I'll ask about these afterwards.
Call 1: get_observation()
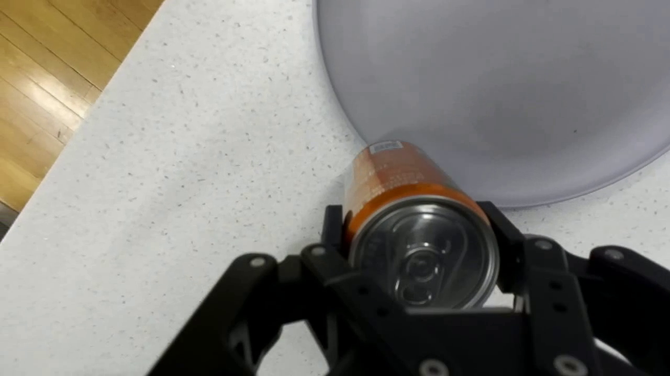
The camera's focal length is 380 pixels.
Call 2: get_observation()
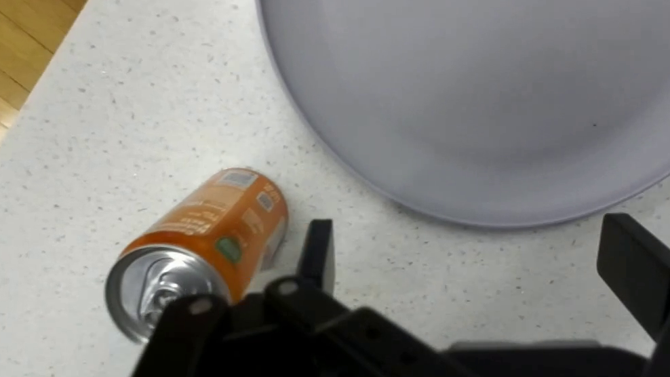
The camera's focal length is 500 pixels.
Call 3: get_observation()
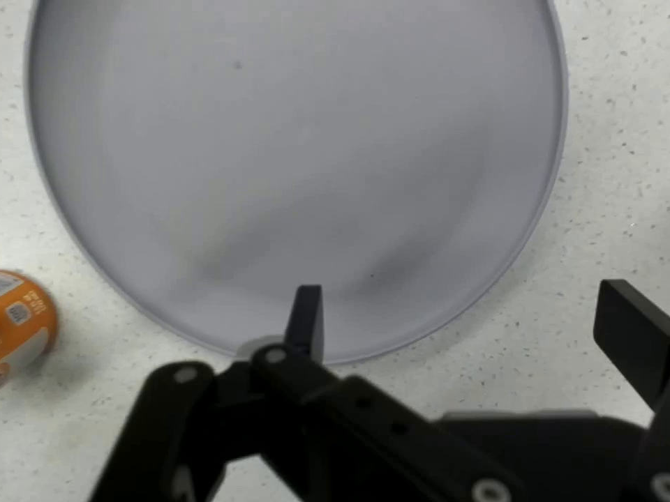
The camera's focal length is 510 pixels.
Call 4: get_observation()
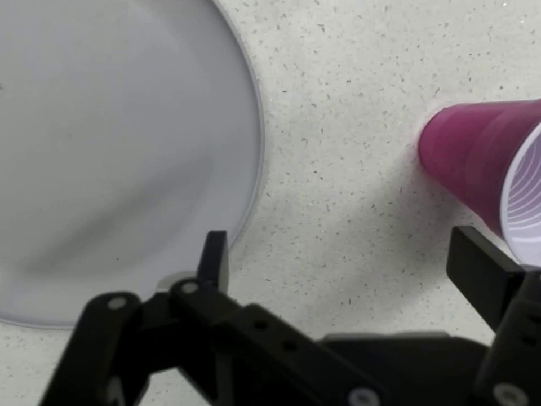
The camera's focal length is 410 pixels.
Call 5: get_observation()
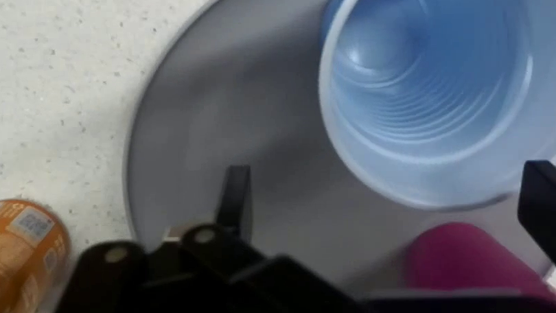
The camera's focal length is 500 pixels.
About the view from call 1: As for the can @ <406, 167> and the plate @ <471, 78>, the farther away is the plate.
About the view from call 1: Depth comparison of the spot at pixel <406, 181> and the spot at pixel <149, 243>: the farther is the spot at pixel <149, 243>.
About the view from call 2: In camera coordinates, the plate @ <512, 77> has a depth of 10.1 inches.
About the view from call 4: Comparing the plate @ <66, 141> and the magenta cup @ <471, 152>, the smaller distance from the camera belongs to the magenta cup.
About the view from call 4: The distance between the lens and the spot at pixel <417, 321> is 13.2 inches.
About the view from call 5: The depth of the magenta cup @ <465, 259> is 10.8 inches.
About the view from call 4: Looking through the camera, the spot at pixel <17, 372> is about 11.9 inches away.
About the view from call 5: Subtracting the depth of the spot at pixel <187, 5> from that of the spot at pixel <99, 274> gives -5.9 inches.
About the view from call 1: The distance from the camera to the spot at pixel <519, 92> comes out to 9.8 inches.
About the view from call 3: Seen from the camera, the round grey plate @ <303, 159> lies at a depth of 10.5 inches.
